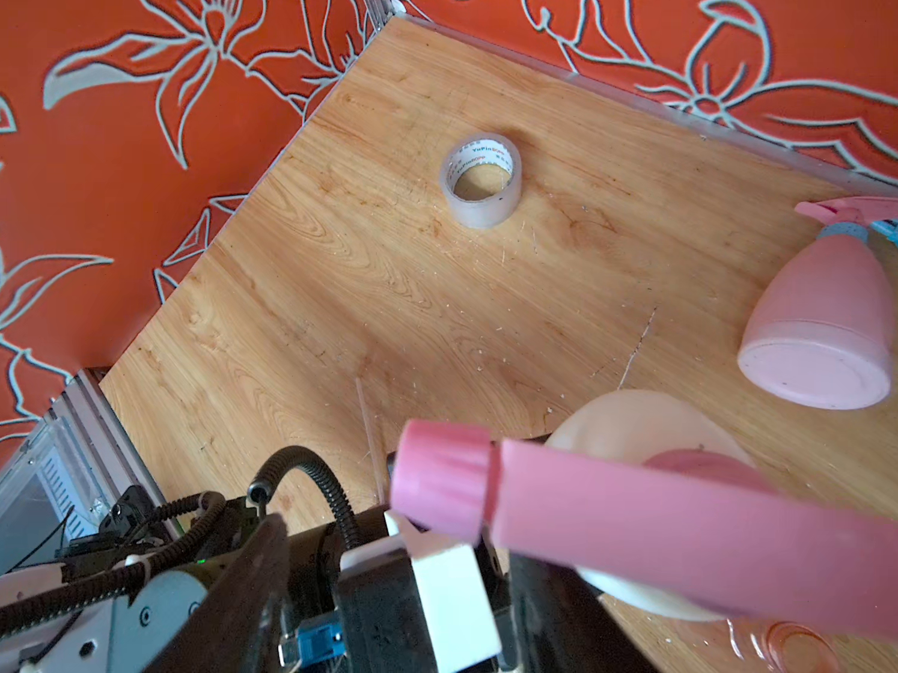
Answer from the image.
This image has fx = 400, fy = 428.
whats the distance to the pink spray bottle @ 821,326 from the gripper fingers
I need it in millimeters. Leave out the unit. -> 362
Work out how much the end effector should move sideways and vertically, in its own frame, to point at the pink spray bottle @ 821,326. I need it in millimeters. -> right: 302 and down: 55
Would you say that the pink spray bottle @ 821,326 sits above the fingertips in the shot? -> yes
